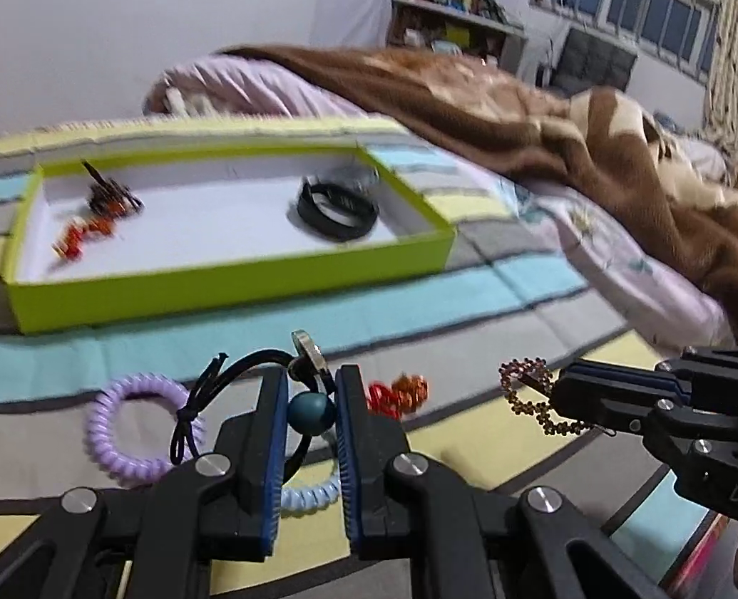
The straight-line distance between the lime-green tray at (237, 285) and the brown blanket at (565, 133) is 750mm.
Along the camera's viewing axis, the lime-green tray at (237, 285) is 229mm out.
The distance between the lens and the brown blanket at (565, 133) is 742mm.
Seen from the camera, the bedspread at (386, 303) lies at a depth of 275mm.
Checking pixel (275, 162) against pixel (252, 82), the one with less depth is pixel (275, 162).
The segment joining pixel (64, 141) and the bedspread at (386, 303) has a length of 358mm.
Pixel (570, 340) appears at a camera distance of 289mm.
